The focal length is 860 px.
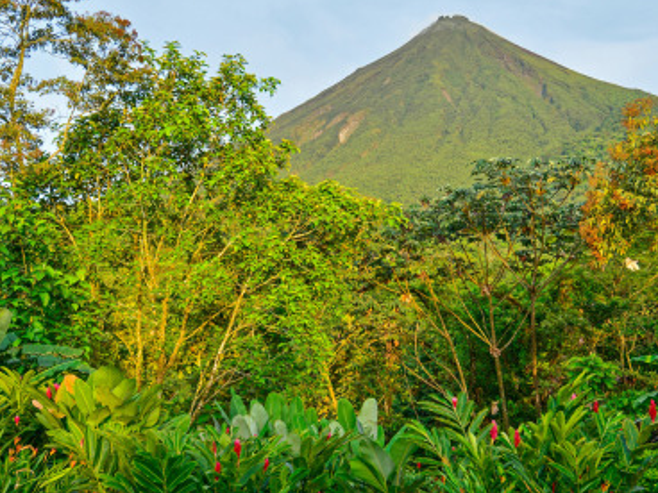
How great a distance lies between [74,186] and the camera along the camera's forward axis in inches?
532

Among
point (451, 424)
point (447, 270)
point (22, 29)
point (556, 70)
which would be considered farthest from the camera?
point (556, 70)

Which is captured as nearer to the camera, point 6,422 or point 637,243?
point 6,422

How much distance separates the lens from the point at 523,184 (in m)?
14.0

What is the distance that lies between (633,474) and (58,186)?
1016 centimetres

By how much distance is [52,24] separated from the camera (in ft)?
62.2

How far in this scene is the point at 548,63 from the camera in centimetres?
5705

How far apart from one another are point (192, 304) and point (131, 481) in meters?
6.62

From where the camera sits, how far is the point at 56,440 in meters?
7.03

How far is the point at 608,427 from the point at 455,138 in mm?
39398

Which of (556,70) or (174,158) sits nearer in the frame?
(174,158)

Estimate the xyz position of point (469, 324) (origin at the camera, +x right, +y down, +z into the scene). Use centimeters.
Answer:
(257, 142, 1562)

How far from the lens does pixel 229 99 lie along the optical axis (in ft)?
43.3

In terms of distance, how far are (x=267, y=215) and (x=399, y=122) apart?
36.5 metres

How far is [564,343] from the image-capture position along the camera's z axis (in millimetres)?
14603

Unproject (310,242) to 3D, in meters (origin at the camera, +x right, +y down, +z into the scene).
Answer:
(-0.30, -0.07, 13.69)

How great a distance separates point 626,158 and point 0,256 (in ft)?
31.2

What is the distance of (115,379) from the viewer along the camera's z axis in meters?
7.65

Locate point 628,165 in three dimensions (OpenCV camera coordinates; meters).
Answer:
(4.76, -1.29, 13.53)

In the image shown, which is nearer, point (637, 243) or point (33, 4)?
point (637, 243)

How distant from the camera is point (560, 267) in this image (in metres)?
14.3

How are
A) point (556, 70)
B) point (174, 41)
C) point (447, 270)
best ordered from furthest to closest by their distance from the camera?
point (556, 70)
point (447, 270)
point (174, 41)

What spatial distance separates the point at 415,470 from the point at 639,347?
8996 millimetres
